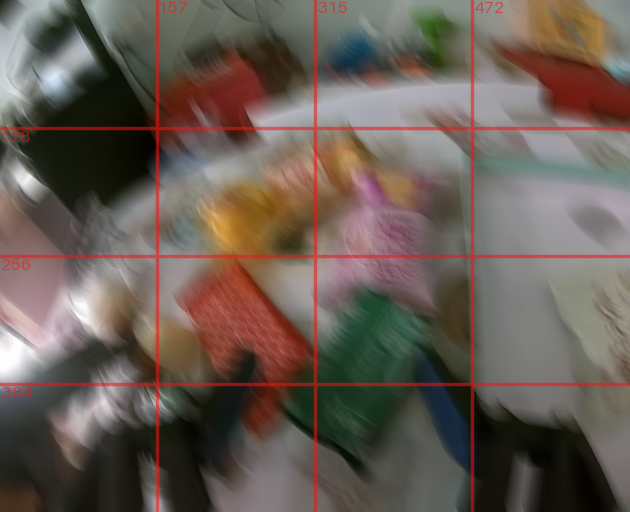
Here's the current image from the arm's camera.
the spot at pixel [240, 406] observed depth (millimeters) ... 90
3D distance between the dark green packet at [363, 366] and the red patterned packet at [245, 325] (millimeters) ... 88
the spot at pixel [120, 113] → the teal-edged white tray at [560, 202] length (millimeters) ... 752
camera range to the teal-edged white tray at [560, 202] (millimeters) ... 149
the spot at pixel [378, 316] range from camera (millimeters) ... 120
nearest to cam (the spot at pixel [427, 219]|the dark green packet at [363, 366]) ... dark green packet at [363, 366]
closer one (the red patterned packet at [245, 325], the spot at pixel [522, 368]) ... spot at pixel [522, 368]
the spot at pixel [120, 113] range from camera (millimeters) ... 461
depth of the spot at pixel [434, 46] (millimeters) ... 408
